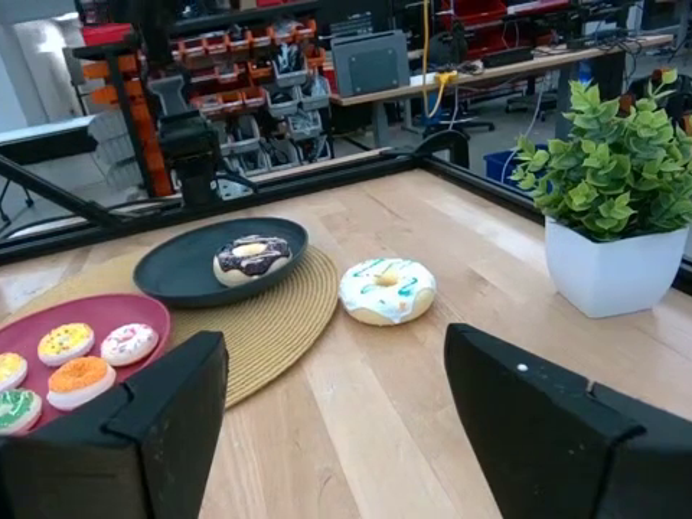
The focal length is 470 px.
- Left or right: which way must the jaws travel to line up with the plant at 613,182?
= right
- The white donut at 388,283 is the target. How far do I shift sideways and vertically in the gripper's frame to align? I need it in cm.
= 7.0 to the right, 10.1 down
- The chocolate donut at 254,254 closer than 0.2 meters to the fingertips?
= No
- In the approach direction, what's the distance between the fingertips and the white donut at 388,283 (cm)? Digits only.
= 27.0
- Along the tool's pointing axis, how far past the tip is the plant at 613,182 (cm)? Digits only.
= 21.2
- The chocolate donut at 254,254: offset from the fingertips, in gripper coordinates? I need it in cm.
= 5.0 to the left, 10.3 down, 34.6 forward
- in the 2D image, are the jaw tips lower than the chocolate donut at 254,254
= Yes
